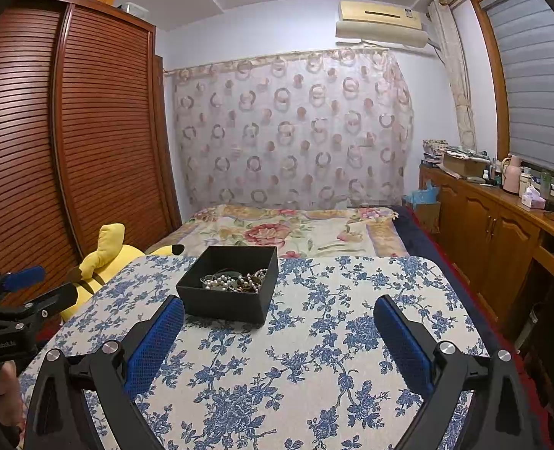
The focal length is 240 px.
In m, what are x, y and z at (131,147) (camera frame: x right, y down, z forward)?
(-0.792, -0.429, 1.055)

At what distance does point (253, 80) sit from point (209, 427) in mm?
2353

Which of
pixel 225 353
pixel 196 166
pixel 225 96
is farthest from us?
pixel 196 166

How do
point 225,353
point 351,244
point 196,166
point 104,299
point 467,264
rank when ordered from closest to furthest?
point 225,353 → point 104,299 → point 351,244 → point 467,264 → point 196,166

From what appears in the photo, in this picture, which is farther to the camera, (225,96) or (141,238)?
(225,96)

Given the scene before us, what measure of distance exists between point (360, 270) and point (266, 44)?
7.513 ft

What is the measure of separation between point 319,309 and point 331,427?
0.592 ft

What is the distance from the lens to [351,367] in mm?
224

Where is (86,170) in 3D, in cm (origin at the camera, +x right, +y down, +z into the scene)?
(-83.0, -24.5, 75.6)

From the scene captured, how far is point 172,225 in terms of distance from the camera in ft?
4.862

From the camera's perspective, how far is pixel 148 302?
14.26 inches

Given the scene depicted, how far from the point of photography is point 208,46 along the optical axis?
183.2 centimetres

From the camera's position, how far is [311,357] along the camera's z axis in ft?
0.813

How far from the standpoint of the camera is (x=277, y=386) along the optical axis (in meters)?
0.214

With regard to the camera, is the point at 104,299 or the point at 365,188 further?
the point at 365,188

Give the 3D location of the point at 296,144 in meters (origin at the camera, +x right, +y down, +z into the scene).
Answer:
(0.181, -0.745, 2.090)

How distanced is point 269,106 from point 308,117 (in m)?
0.374

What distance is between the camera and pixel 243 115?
2047mm

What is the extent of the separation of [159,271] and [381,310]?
0.477 metres

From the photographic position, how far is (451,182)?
1.417 meters

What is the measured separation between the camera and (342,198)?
2.209 metres

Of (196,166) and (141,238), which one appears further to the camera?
(196,166)

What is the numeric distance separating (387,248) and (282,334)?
34.66 inches
